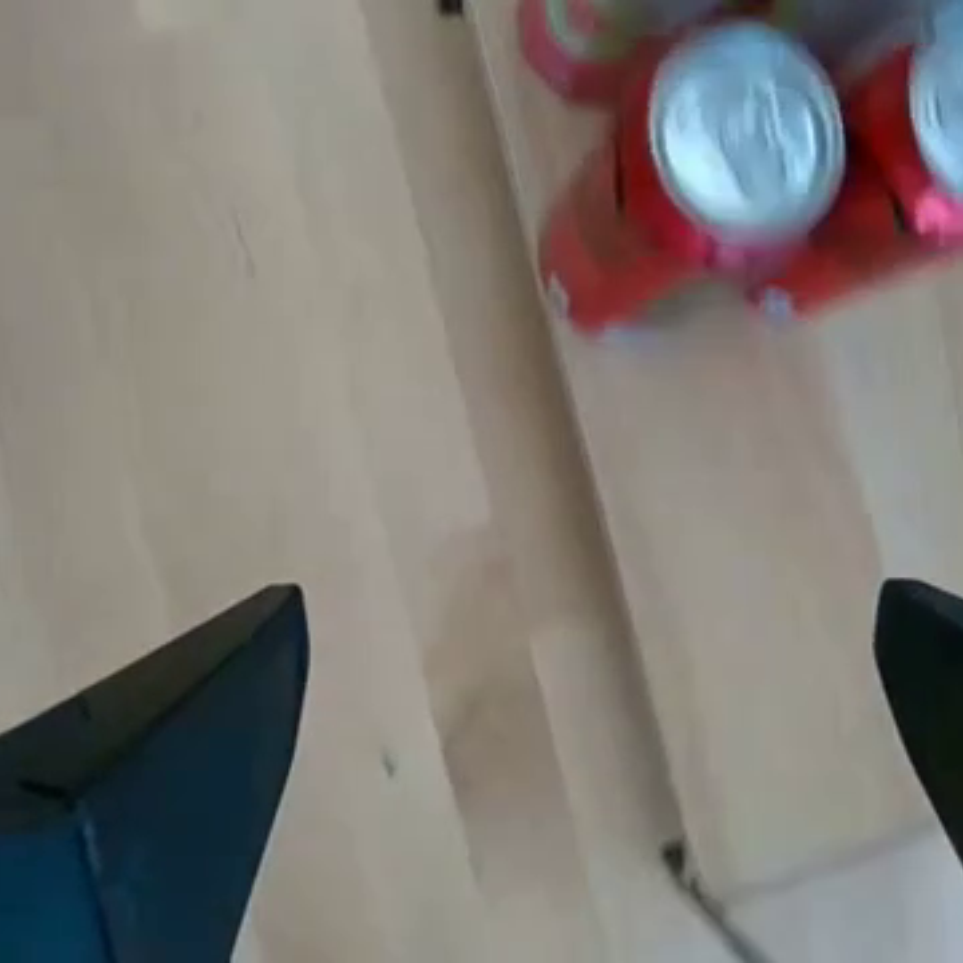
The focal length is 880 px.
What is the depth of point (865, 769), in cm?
36.1
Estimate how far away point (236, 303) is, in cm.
36.5
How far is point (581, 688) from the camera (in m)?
0.386
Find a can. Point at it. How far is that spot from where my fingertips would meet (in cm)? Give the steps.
Where the fingertips would meet: pixel (592, 632), depth ≈ 10.9 cm
Can: pixel (702, 188), depth ≈ 22.7 cm
Ahead = object depth - fingertip depth = 22.7 - 10.9 = 11.8 cm
Right of the fingertips ≈ 4.0 cm
Down from the fingertips ≈ -9.5 cm
Total distance = √(ahead² + right² + down²) = √(11.8² + 4.0² + (-9.5)²) = 15.7 cm
